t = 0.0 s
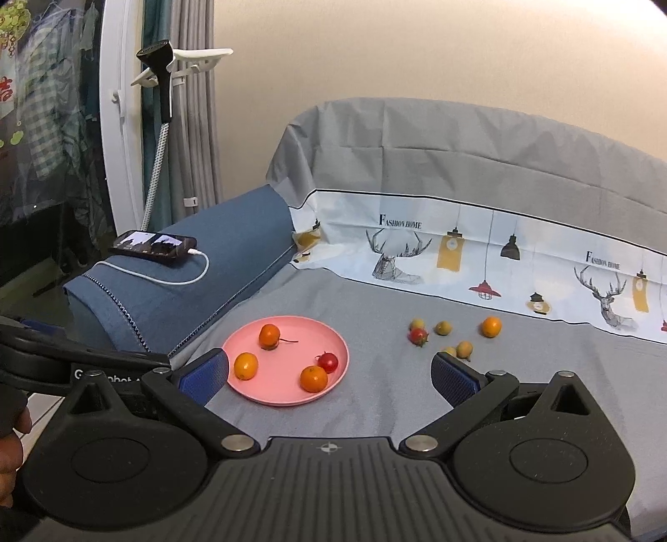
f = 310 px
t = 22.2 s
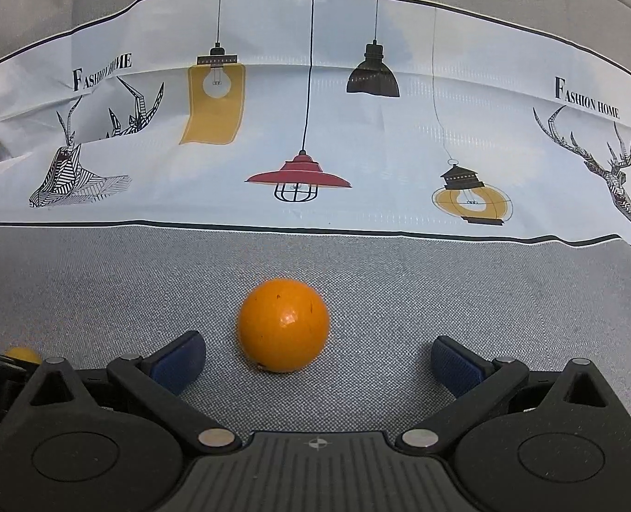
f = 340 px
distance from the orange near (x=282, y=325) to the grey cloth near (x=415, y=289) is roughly 0.082 m
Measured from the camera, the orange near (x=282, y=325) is 0.127 m away.
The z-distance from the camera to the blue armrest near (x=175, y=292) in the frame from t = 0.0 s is 0.428 m.
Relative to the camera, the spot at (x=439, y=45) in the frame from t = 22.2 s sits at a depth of 0.314 m.
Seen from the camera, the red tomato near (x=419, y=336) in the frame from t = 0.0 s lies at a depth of 0.519 m.
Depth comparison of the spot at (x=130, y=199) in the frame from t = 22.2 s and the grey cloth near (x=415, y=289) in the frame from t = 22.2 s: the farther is the spot at (x=130, y=199) in the frame from t = 22.2 s.
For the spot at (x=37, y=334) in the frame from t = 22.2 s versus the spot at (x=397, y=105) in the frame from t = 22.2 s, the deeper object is the spot at (x=397, y=105) in the frame from t = 22.2 s.
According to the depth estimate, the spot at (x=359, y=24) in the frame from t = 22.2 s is 0.305 m from the camera.
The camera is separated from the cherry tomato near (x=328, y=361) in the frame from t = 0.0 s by 0.450 m.
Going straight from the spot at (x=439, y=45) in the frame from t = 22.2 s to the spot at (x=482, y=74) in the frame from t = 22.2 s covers 0.060 m.
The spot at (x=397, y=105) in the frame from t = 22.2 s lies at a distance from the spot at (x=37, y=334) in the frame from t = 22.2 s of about 0.363 m.
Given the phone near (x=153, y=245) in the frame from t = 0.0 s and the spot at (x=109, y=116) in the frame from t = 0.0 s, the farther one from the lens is the spot at (x=109, y=116) in the frame from t = 0.0 s.
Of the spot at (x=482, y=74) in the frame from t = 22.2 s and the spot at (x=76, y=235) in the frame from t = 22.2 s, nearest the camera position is the spot at (x=76, y=235) in the frame from t = 22.2 s.
